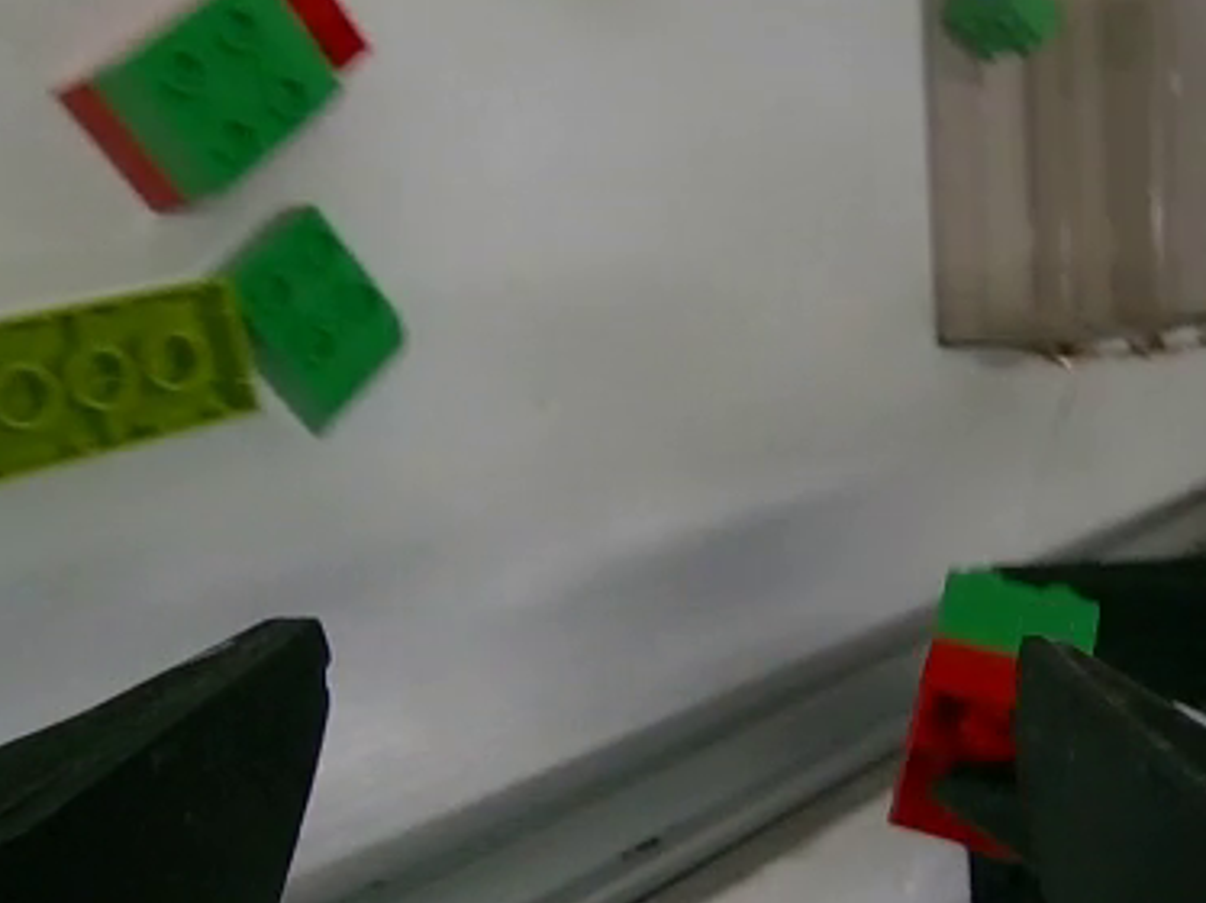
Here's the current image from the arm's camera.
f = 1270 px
I want a half-size crop that excludes the green brick at (27, 391). Which half do I discard, left or right?
[A] right
[B] left
Answer: [B]
In standard pixel coordinates, does the green brick at (27, 391) have a larger x-coordinate than the green lego at (320, 324)?
[A] no
[B] yes
Answer: [A]
